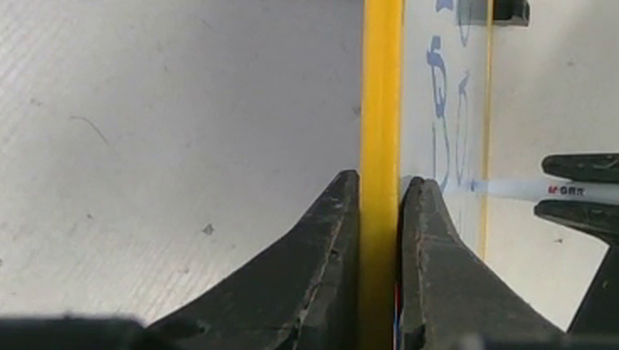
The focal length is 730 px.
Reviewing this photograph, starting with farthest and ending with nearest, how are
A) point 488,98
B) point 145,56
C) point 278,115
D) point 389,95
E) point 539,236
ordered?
1. point 539,236
2. point 488,98
3. point 278,115
4. point 145,56
5. point 389,95

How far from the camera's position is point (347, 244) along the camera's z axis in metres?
0.106

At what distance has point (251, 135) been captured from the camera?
355 millimetres

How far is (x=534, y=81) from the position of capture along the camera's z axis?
415 mm

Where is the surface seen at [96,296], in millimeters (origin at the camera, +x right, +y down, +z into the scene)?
(-90, 52, 336)

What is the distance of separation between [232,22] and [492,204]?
17.9 cm

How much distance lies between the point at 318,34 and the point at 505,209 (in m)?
0.151

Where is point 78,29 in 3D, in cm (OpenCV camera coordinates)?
(-9.8, -6.3, 32.4)

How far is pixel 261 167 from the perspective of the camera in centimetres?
35.8

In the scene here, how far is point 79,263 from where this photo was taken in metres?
0.332

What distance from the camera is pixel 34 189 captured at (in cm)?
32.4

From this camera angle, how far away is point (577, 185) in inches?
10.02

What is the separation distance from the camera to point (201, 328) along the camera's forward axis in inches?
3.02

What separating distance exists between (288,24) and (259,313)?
0.289 m

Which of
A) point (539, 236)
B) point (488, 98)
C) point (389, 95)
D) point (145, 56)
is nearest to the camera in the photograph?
point (389, 95)

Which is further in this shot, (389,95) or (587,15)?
(587,15)

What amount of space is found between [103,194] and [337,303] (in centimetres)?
25.9

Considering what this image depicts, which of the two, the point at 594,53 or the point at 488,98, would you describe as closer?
the point at 488,98

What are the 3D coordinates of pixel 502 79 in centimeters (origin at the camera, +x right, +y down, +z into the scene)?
(11.1, -5.5, 40.6)

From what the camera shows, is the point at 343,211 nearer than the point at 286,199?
Yes

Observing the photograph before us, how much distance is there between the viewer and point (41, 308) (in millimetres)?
329

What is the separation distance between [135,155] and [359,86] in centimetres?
11.5
